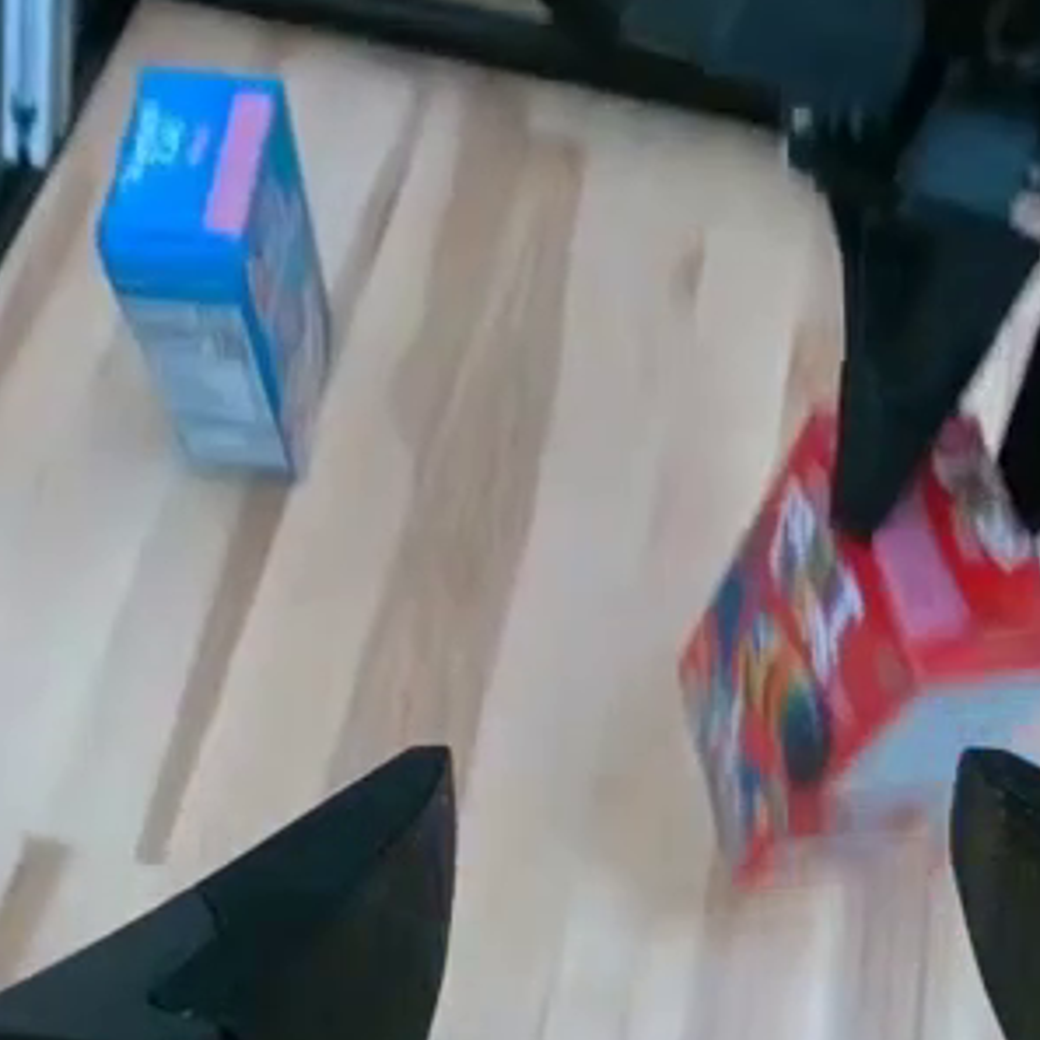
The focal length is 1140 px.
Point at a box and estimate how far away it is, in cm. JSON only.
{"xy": [208, 243], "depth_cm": 32.4}
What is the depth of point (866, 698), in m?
0.242
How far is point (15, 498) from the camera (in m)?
0.418
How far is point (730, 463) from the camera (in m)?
0.456
